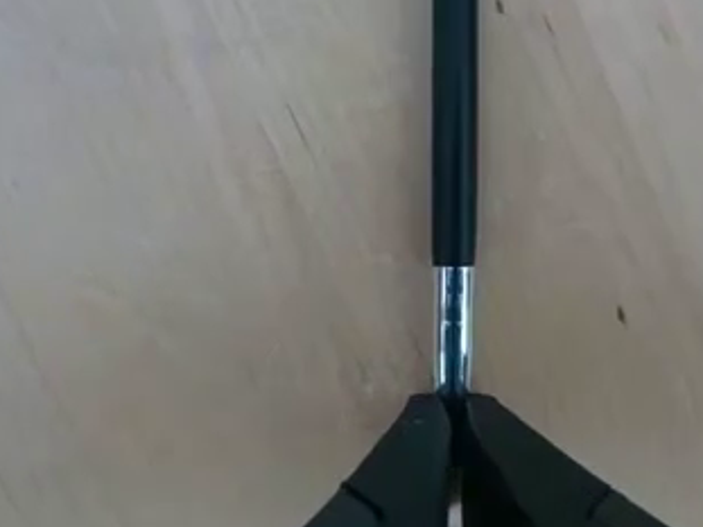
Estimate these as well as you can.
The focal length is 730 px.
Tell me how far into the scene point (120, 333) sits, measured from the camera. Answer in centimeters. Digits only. 8.9
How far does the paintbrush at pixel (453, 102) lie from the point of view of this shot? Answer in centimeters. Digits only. 8.2
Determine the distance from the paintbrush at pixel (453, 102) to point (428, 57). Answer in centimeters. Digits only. 0.6
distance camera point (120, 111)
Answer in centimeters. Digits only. 8.4
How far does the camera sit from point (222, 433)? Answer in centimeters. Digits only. 9.0
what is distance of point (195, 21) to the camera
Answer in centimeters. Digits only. 8.2
